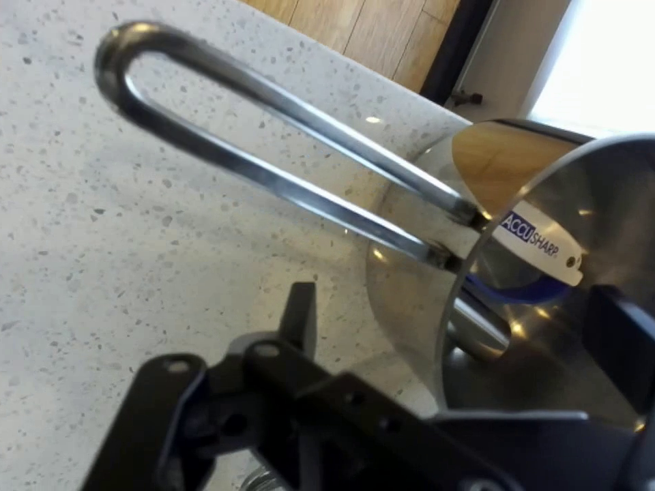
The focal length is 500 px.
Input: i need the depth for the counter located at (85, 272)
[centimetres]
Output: It's about 24.4 cm away.
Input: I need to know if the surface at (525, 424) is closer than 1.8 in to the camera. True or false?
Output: false
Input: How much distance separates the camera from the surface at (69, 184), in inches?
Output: The surface at (69, 184) sits about 9.0 in away.
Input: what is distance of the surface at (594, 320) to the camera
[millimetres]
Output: 149 mm from the camera.
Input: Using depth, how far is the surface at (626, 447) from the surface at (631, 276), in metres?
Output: It comes to 0.244 m.
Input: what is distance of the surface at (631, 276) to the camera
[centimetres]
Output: It's 28.9 cm away.
